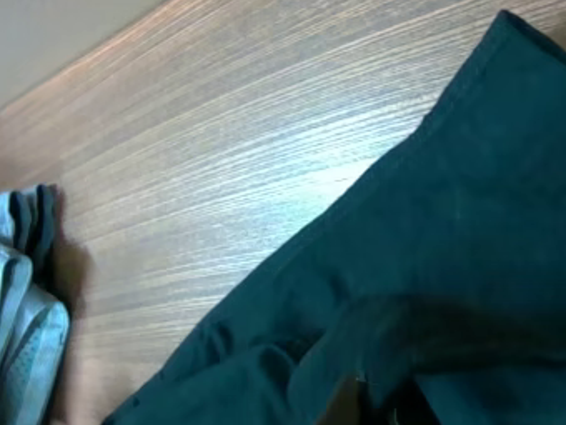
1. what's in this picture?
A dark teal piece of fabric lies across a wood-grain surface, with some folded light-blue fabric at the left edge.
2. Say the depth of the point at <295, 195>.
0.330 m
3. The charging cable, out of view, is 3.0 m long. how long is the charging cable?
3.0 m
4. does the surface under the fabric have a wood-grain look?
Yes, it has a streaky wood-grain pattern.
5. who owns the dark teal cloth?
I can't tell who owns it from the photo.
